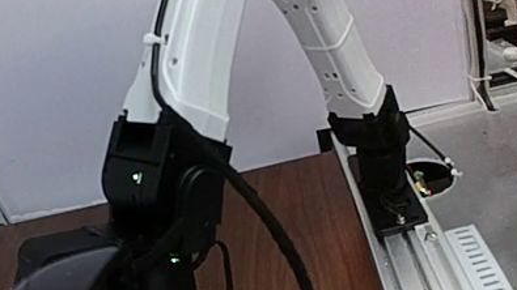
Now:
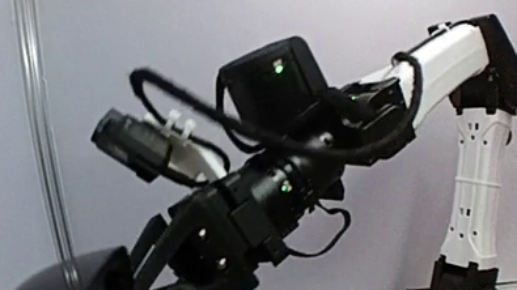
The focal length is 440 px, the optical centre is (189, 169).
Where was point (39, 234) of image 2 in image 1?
out of view
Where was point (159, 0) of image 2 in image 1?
out of view
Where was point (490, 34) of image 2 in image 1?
moved
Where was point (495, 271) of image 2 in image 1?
[395, 95]
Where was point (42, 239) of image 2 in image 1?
out of view
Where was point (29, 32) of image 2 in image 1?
out of view
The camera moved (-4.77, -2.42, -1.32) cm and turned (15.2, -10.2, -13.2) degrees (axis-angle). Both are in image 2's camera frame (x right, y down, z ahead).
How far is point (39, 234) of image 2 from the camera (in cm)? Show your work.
In image 1: out of view, so can't triangulate
Estimated depth ≈ 91.1 cm
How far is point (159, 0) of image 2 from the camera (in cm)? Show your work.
In image 1: out of view, so can't triangulate
Estimated depth ≈ 79.6 cm
